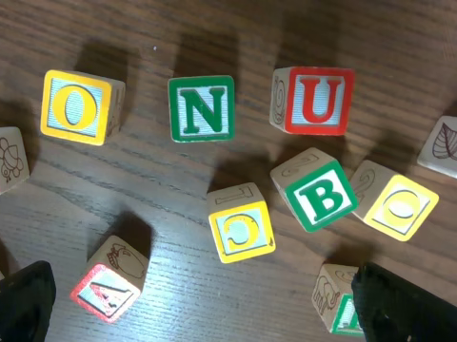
the green-lettered block at 202,95 offset above or below gripper aim (wrist camera) (inches): up 1.6
the red-lettered cube at 311,93 lateral position vs fingertips (inches): right 2.0
the yellow cube at 83,96 left-right relation to gripper: left
